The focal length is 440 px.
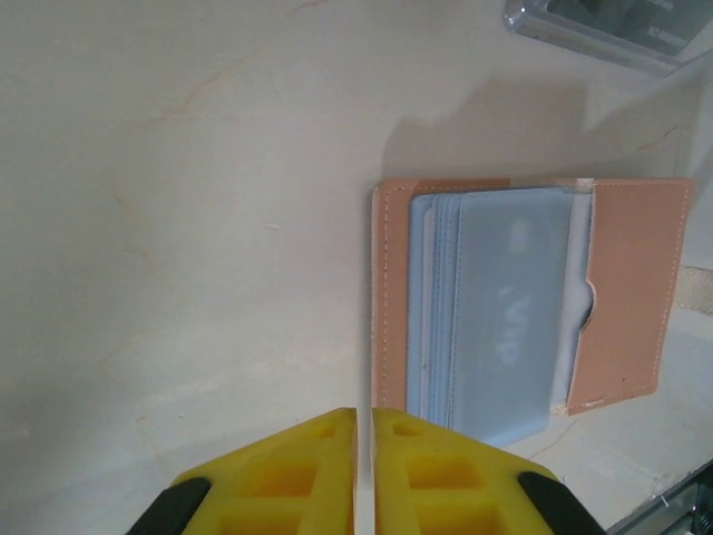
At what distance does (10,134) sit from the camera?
0.286 ft

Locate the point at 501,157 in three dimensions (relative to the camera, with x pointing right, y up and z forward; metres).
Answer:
(0.052, 0.039, 0.156)

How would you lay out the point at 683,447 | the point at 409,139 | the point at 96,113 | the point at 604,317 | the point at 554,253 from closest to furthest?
the point at 96,113 < the point at 409,139 < the point at 554,253 < the point at 604,317 < the point at 683,447

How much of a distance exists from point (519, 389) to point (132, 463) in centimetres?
13.0

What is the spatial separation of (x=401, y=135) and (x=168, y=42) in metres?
0.07

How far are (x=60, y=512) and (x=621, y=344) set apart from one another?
213 millimetres

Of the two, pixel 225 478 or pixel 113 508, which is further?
pixel 113 508

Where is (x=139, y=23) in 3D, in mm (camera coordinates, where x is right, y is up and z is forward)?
(-47, 53, 94)

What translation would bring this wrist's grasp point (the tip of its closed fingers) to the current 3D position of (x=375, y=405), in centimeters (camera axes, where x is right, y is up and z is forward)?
(0.5, -1.0, 4.9)

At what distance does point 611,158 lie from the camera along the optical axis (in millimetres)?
188

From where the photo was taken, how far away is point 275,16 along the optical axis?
0.11 metres

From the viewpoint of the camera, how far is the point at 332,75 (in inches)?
4.66

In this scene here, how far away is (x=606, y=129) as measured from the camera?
18.3 cm

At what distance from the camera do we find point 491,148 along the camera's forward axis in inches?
6.00

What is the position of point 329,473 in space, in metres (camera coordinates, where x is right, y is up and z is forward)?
(-0.004, -0.031, 0.066)

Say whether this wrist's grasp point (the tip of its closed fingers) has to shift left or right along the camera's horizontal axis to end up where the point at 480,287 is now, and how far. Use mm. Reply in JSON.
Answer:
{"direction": "right", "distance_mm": 39}

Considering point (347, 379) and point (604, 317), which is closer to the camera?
point (347, 379)

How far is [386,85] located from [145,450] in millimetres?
120

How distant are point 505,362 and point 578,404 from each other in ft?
0.21

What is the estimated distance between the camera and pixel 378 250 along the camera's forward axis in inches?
5.18

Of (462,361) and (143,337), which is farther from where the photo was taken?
(462,361)

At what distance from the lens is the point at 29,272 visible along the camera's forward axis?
93 mm

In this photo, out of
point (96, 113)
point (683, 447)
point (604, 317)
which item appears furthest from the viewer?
point (683, 447)

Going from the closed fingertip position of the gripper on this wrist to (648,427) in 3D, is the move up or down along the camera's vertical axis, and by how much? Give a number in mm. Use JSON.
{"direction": "down", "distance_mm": 60}

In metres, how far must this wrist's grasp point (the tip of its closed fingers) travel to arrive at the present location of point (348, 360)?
0.05

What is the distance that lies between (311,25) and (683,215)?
0.18 m

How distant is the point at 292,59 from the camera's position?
112 millimetres
